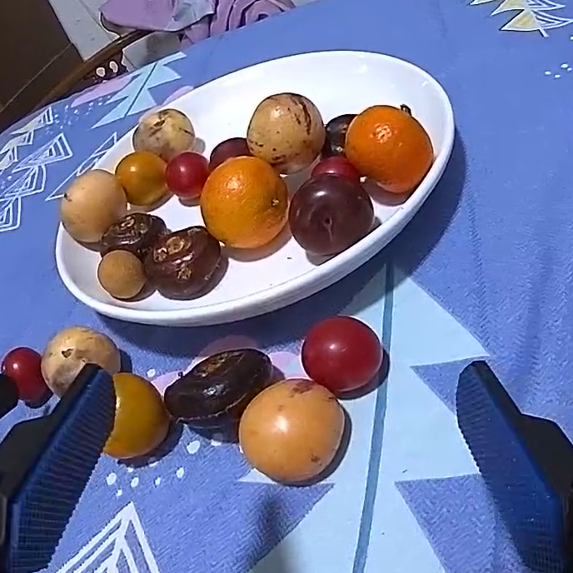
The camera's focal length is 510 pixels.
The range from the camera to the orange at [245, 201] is 10 inches.
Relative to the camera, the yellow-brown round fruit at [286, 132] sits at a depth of 10 inches.
